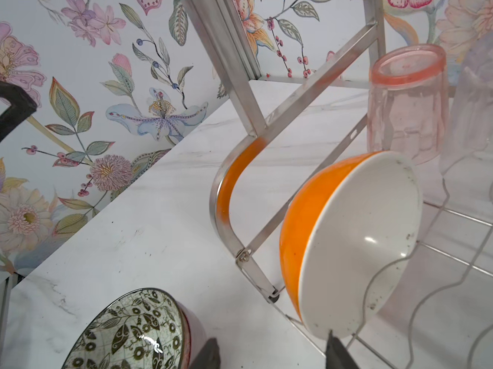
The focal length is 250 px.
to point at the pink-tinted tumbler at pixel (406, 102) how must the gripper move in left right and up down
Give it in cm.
Right: 11.7 cm; up: 6.8 cm
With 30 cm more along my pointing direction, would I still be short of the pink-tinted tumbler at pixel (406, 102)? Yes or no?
No
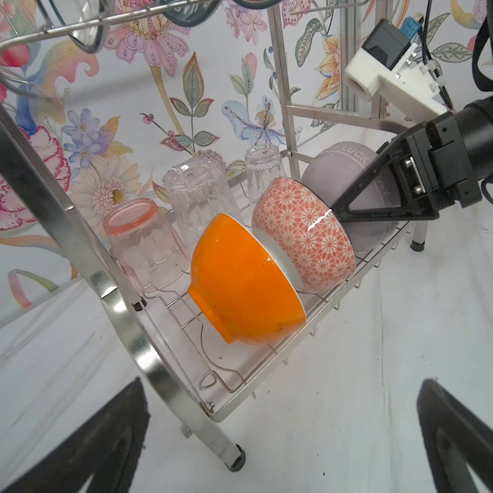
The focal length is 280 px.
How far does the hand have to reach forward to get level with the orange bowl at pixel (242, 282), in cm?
About 11.2 cm
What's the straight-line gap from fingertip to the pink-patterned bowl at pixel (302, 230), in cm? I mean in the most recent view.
About 14.6 cm
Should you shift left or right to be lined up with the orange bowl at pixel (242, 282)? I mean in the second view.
Left
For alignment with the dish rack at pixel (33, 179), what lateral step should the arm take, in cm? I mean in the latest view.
Left: 11.8 cm
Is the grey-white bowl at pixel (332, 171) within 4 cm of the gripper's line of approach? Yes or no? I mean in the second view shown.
No
